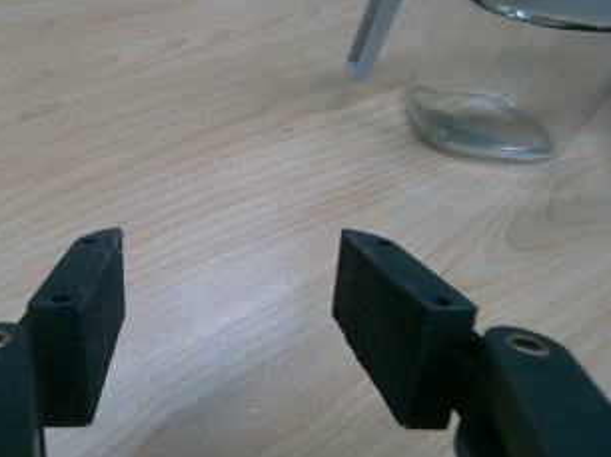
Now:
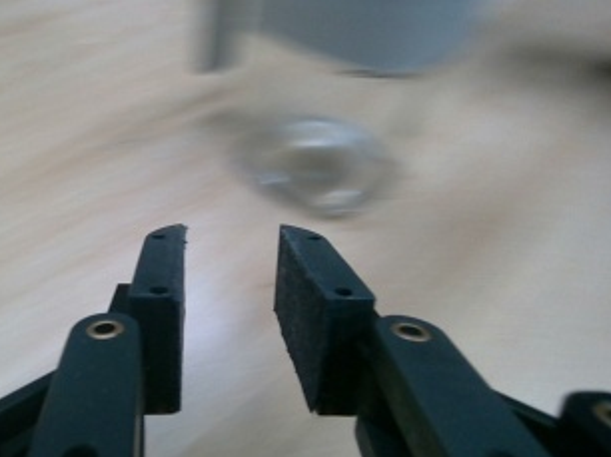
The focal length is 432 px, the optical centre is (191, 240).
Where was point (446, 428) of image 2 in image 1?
on the gripper
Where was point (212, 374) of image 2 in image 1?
[316, 376]
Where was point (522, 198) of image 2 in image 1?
out of view
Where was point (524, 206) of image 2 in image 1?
out of view
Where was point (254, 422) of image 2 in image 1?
[362, 431]
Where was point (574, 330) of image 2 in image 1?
out of view
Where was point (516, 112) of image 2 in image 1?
out of view
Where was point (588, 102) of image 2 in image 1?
out of view
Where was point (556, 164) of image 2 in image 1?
out of view
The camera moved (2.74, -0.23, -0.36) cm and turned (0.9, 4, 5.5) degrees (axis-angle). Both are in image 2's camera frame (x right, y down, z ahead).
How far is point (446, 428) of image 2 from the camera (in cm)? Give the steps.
Same point in image 1: it moves with the camera, so can't triangulate
Estimated depth ~ 5.0 cm
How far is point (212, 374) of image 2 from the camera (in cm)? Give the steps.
Same point in image 1: (316, 376)
Lens distortion: small
Corrected for the turn = (316, 376) rotated by (-0.9, -4, -5.5) degrees = (297, 370)
Disparity in x = 297 - 212 = 85 px
Pixels from centre = 297 - 191 = 106 px
Depth = (focal length * move right - pixels from centre * move ahead) / disparity = (432 * 2.74 - 106 * (-0.36)) / 85 = (1183.68 - (-38.16)) / 85 = 1221.84 / 85 = 14.4 cm
